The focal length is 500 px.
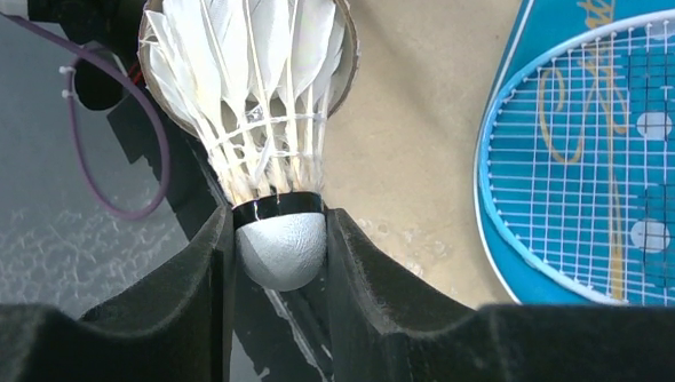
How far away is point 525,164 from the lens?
0.351m

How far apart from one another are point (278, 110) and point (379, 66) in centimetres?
29.8

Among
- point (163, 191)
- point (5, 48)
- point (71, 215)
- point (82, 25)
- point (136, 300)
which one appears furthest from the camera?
point (5, 48)

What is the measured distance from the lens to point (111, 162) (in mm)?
483

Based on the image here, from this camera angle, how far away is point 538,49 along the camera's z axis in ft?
1.181

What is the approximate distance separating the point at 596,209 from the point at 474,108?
0.109 metres

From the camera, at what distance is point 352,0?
425mm

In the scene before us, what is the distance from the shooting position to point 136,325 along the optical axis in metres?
0.067

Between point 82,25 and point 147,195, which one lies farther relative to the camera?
point 147,195

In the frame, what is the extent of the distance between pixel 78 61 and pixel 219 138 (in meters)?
0.475

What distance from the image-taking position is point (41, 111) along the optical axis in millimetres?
524

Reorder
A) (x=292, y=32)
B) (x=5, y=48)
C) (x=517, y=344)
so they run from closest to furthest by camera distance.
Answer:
1. (x=517, y=344)
2. (x=292, y=32)
3. (x=5, y=48)

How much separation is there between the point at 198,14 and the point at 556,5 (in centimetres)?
31.5

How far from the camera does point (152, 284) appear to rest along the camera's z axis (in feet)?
0.284

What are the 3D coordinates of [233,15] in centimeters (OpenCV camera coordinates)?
(-2.6, -4.5, 12.3)

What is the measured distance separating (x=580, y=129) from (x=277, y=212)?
0.282m

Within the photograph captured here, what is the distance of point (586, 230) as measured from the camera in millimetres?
334

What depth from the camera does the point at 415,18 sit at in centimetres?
40.5

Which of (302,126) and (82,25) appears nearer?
(302,126)

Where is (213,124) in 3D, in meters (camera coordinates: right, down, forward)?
(-0.033, -0.018, 0.128)

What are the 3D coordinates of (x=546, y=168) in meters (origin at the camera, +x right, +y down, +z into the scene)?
(0.139, -0.015, 0.347)

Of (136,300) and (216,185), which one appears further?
(216,185)

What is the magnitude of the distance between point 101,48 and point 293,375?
1.137ft
